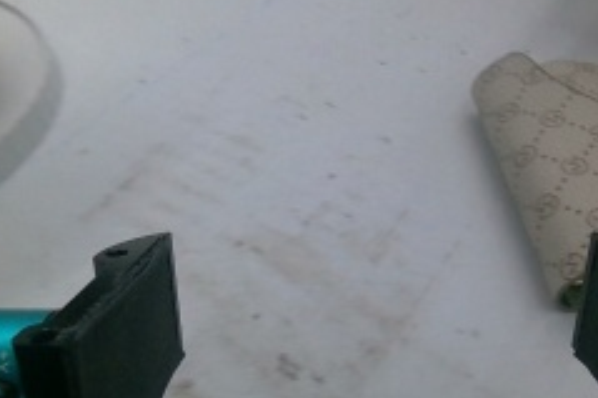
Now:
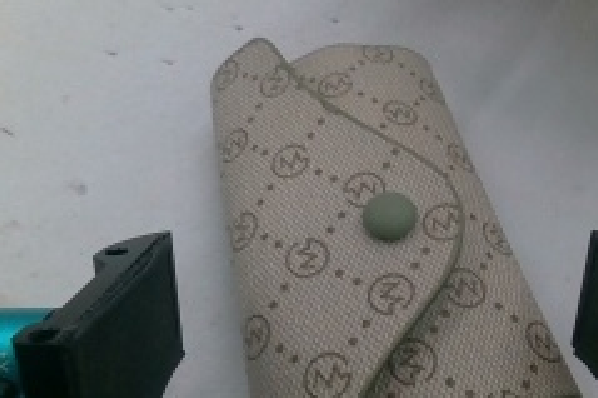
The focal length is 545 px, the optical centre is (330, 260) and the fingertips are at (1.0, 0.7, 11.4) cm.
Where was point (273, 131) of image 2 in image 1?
[537, 103]
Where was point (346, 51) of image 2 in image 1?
[567, 64]
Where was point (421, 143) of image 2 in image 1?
out of view
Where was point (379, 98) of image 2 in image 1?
[595, 90]
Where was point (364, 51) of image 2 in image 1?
[576, 65]
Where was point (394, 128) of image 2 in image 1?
out of view
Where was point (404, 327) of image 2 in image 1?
out of view
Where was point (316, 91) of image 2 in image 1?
[562, 81]
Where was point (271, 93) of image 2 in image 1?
[530, 83]
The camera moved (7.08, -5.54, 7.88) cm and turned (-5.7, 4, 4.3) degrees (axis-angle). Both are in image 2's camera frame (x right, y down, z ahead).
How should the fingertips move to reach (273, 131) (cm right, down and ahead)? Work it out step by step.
In image 1: (537, 103)
Lens distortion: small
With the camera's turn undone = (537, 103) rotated by (5.7, -4, -4.3) degrees = (487, 33)
Disparity in x = 487 − 273 = 214 px
Pixels from centre = 487 − 330 = 157 px
Depth = (focal length × move right − pixels from centre × move ahead) / disparity = (545 × 7.08 − 157 × 7.88) / 214 = (3858.6 − 1237.16) / 214 = 2621.44 / 214 = 12.2 cm
Right of the camera = (x − centre x) × depth / focal length = (273 − 330) × 12.2 / 545 = -1.3 cm
Down from the camera = (y − centre y) × depth / focal length = (131 − 260) × 12.2 / 545 = -2.9 cm
From the fingertips = (right, down, depth) − fingertips = (-1.3, -2.9, 12.2) − (1.0, 0.7, 11.4) = (-2.3, -3.6, 0.8) cm
Would closing now pinch that exact spot? no
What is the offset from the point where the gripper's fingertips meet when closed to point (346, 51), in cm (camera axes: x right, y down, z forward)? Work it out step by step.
In image 1: (567, 64)
Lens distortion: small
With the camera's turn undone = (567, 64) rotated by (5.7, -4, -4.3) degrees = (515, -10)
Disparity in x = 515 − 346 = 169 px
Pixels from centre = 515 − 330 = 185 px
Depth = (focal length × move right − pixels from centre × move ahead) / disparity = (545 × 7.08 − 185 × 7.88) / 169 = (3858.6 − 1457.8) / 169 = 2400.8 / 169 = 14.2 cm
Right of the camera = (x − centre x) × depth / focal length = (346 − 330) × 14.2 / 545 = 0.4 cm
Down from the camera = (y − centre y) × depth / focal length = (51 − 260) × 14.2 / 545 = -5.4 cm
From the fingertips = (right, down, depth) − fingertips = (0.4, -5.4, 14.2) − (1.0, 0.7, 11.4) = (-0.6, -6.1, 2.8) cm
Would closing now pinch that exact spot? no
